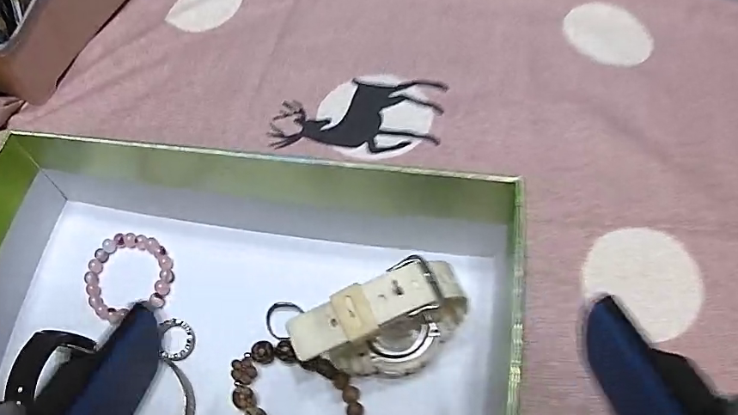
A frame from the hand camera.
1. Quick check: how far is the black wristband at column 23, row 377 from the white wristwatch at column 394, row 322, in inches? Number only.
6.8
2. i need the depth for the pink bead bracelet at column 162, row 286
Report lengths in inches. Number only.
10.5
